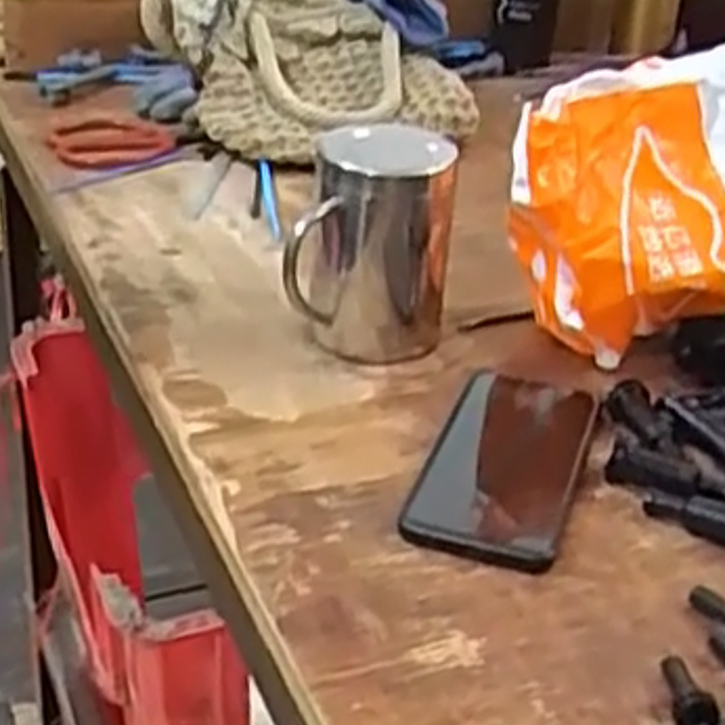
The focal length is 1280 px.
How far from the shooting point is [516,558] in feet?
1.910

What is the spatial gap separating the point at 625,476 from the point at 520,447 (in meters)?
0.138

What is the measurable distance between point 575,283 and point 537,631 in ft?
0.764

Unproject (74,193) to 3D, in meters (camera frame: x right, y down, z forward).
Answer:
(-0.198, -0.116, 0.889)

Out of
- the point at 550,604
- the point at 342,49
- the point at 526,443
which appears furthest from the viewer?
the point at 342,49

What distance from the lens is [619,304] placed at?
688 millimetres

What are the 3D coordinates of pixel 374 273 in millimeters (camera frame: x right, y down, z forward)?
(7, -52, 741)

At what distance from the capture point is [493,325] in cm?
78.5

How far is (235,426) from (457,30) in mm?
658

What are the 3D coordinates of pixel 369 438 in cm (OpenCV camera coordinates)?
(0.4, 4.0, 66.6)

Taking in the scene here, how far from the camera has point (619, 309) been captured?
2.277ft

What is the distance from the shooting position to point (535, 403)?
767 mm

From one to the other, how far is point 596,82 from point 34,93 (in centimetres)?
54.8

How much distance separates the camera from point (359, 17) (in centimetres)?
106.1

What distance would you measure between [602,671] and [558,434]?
24.3 centimetres

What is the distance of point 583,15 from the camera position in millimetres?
1292

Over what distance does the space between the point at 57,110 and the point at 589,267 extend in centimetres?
52.5

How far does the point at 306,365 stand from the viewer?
0.721 meters

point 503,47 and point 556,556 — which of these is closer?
point 556,556

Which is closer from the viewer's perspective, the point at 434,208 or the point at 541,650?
the point at 541,650

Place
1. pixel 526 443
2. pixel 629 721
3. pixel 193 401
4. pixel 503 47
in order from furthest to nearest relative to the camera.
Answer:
pixel 503 47 → pixel 526 443 → pixel 193 401 → pixel 629 721

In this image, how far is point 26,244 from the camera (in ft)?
3.628

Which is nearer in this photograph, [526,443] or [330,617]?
[330,617]
